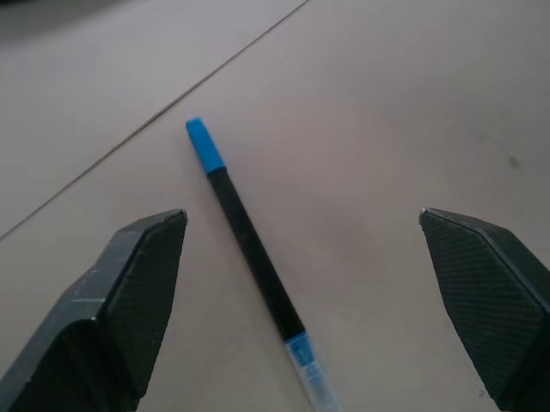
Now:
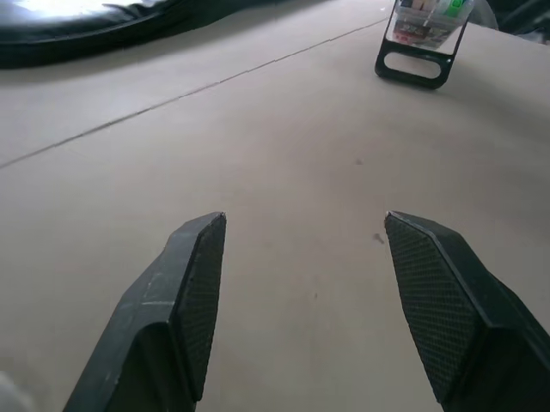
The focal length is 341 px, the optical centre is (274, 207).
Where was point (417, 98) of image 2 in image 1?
out of view
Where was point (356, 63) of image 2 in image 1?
out of view
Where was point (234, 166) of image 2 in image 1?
[362, 199]
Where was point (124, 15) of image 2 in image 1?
out of view
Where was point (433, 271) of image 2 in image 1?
on the gripper
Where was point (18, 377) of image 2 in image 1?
out of view
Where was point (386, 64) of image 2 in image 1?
out of view
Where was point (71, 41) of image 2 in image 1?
out of view
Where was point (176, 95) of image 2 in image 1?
[254, 52]
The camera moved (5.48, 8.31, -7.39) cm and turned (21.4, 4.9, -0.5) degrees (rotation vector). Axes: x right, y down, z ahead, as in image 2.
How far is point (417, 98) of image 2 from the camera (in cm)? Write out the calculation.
Match in image 1: out of view, so can't triangulate
Depth ≈ 34.1 cm
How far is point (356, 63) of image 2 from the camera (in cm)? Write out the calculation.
Match in image 1: out of view, so can't triangulate
Depth ≈ 39.3 cm
